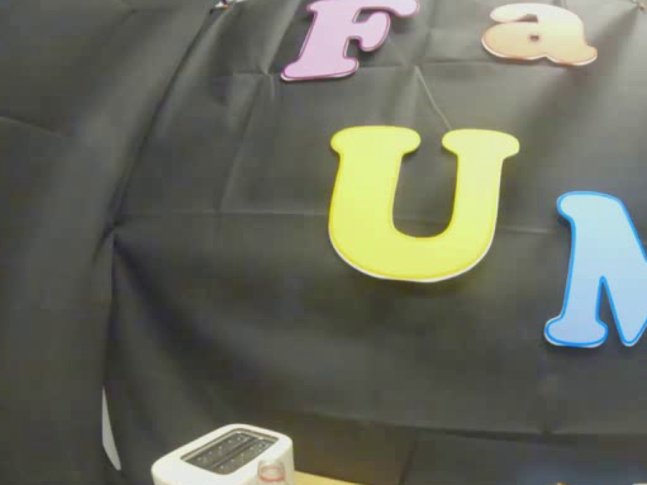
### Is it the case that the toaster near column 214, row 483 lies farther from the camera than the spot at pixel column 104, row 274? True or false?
false

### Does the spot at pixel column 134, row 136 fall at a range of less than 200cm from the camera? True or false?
true

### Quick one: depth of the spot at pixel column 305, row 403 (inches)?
The distance from the camera to the spot at pixel column 305, row 403 is 29.1in.

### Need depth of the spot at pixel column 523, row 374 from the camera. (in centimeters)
In camera coordinates, the spot at pixel column 523, row 374 has a depth of 59.8cm.

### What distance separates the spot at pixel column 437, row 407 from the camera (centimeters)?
From the lens, the spot at pixel column 437, row 407 is about 64.7cm away.

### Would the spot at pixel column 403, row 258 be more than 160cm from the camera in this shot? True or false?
false

